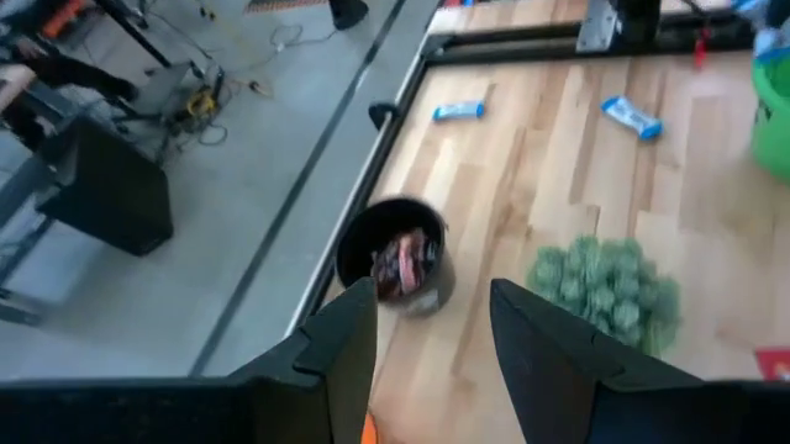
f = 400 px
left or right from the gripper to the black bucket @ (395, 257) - Left
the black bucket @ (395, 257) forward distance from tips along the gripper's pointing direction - 15.6 inches
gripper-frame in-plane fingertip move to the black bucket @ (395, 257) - Left by 0.6 inches, down by 6.6 inches
